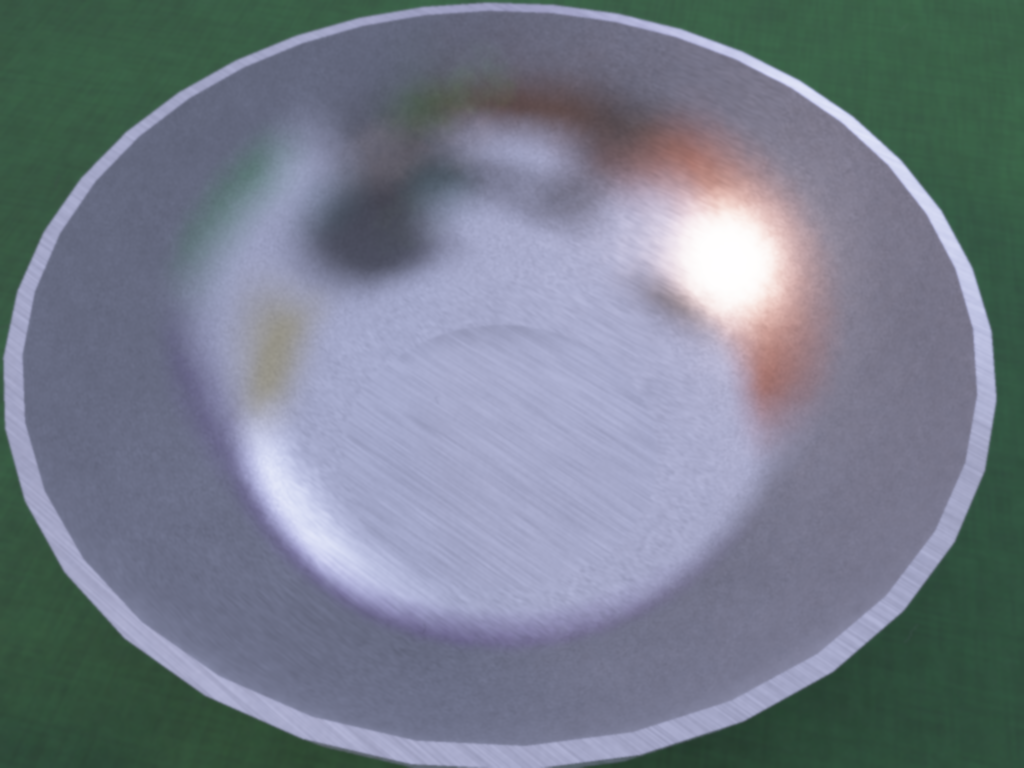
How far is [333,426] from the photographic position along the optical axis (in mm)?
228

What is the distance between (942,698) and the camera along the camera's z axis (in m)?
0.197

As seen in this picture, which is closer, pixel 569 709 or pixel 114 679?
pixel 569 709

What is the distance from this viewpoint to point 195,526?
7.60 inches

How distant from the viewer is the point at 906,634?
20.5 cm

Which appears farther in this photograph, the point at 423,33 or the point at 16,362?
the point at 423,33

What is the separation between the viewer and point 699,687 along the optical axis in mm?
166

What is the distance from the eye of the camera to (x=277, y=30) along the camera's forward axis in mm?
323

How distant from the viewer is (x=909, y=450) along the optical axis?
0.183 m

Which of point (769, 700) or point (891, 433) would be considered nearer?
point (769, 700)

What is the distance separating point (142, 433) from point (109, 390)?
0.010 m

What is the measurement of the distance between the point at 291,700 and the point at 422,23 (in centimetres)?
15.1

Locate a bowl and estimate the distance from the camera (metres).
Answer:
(499, 386), 0.235 metres

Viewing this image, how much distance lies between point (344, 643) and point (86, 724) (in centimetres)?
5.2

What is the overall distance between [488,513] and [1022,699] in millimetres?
110

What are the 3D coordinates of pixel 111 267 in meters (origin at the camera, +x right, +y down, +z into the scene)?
(-0.079, -0.023, 0.202)

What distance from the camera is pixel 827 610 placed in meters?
0.167

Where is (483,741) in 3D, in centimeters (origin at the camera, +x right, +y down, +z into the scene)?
(-0.4, 5.4, 15.6)
